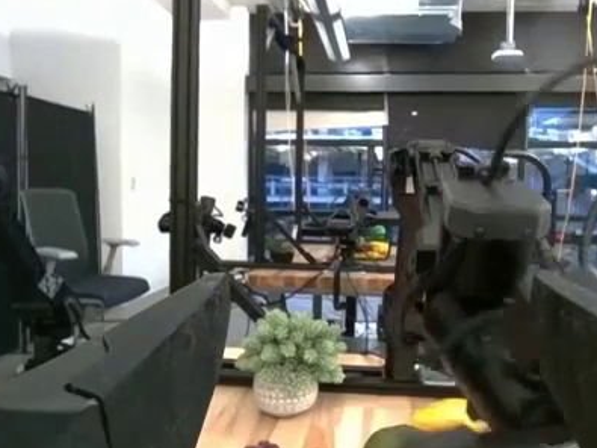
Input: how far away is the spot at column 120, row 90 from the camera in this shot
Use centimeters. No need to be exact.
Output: That's 384 cm.
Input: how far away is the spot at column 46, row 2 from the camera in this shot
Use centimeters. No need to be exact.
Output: That's 382 cm.
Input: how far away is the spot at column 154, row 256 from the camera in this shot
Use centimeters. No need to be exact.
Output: That's 407 cm.
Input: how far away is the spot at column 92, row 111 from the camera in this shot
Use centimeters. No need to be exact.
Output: That's 388 cm.
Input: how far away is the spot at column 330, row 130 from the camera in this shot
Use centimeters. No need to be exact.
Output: That's 462 cm.
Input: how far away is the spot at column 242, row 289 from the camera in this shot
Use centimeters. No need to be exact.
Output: That's 80 cm.
